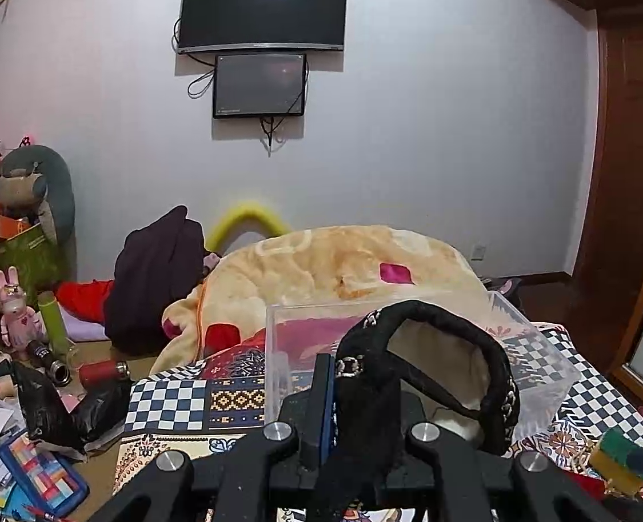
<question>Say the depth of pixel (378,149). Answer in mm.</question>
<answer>1615 millimeters.</answer>
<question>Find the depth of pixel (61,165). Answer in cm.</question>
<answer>126.4 centimeters.</answer>
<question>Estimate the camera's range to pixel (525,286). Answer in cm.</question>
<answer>207.4 centimeters.</answer>
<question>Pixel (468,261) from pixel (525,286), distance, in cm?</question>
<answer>54.5 centimeters.</answer>
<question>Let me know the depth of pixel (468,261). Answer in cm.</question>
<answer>194.1 centimeters.</answer>
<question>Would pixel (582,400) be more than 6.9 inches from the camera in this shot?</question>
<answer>Yes.</answer>
